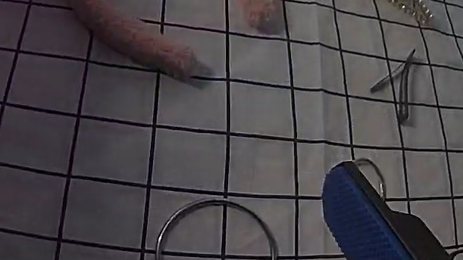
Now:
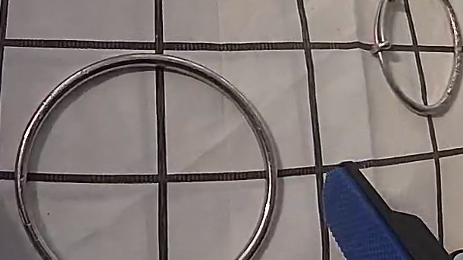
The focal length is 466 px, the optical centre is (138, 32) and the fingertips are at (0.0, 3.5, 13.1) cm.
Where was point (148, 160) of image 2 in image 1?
[217, 248]
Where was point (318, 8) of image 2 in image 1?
[305, 178]
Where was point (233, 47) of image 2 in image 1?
[260, 196]
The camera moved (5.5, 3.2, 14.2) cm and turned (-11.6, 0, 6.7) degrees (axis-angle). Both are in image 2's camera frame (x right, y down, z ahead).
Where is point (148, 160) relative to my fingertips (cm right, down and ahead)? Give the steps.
In image 1: (217, 248)
Lens distortion: too large to triangulate
Estimated depth ≈ 12.6 cm
Right of the camera = (x − centre x) × depth ÷ focal length = (148 − 138) × 12.6 ÷ 466 = 0.3 cm
Down from the camera = (y − centre y) × depth ÷ focal length = (160 − 32) × 12.6 ÷ 466 = 3.5 cm
From the fingertips = (right, down, depth) − fingertips = (0.3, 3.5, 12.6) − (0.0, 3.5, 13.1) = (0.3, 0.0, -0.5) cm
Is that point where the fingertips would close? yes
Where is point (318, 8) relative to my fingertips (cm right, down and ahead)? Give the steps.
In image 1: (305, 178)
Lens distortion: too large to triangulate
Estimated depth ≈ 14.7 cm
Right of the camera ≈ 6.0 cm
Down from the camera ≈ -0.8 cm
From the fingertips = (right, down, depth) − fingertips = (6.0, -0.8, 14.7) − (0.0, 3.5, 13.1) = (6.0, -4.3, 1.6) cm
Is that point where the fingertips would close? no
